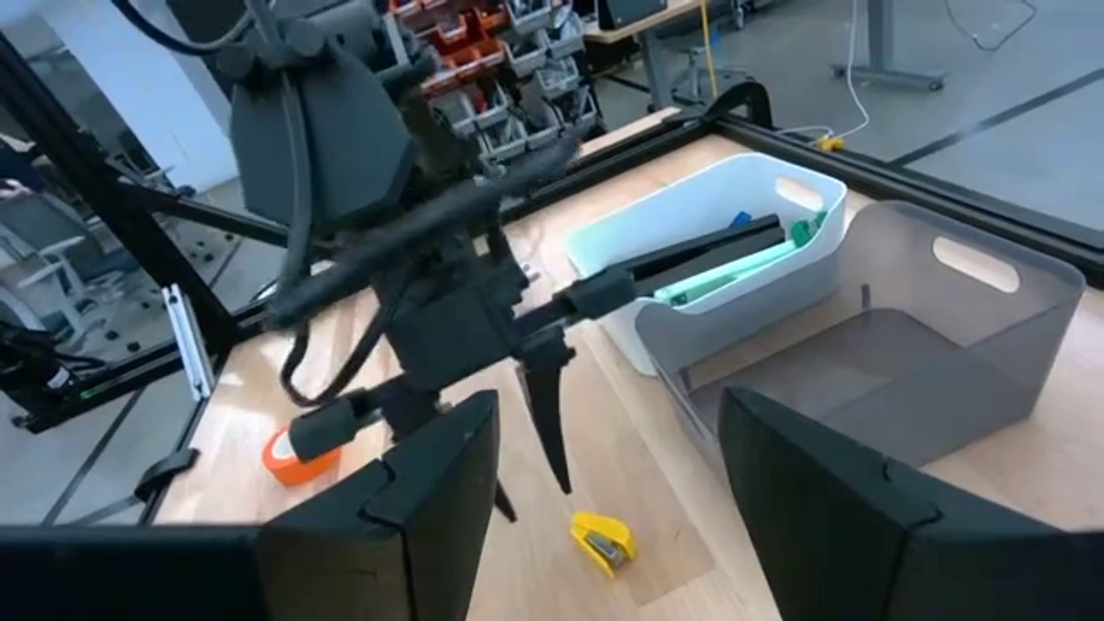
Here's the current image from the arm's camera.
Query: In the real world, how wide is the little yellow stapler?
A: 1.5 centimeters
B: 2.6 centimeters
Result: B
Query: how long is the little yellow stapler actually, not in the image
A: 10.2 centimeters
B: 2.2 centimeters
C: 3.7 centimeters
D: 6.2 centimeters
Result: C
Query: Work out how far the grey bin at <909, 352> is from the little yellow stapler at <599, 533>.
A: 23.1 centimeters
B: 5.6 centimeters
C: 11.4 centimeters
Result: A
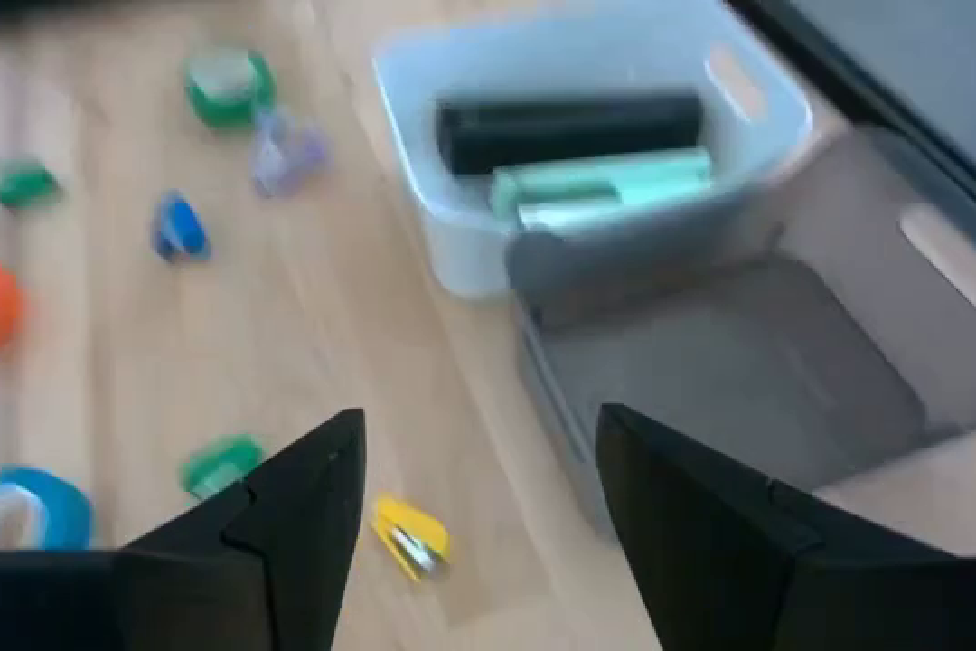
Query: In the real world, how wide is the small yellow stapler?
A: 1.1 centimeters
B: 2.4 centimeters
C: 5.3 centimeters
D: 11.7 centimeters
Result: B
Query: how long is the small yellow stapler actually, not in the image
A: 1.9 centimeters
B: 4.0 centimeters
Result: B
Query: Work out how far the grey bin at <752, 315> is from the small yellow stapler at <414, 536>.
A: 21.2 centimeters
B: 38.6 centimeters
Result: A
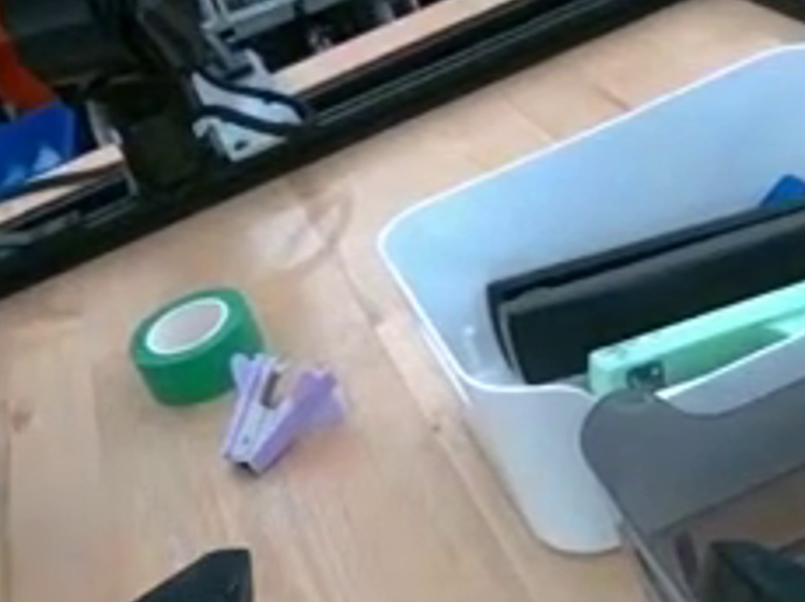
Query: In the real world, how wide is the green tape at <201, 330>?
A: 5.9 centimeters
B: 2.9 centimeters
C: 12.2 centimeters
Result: A
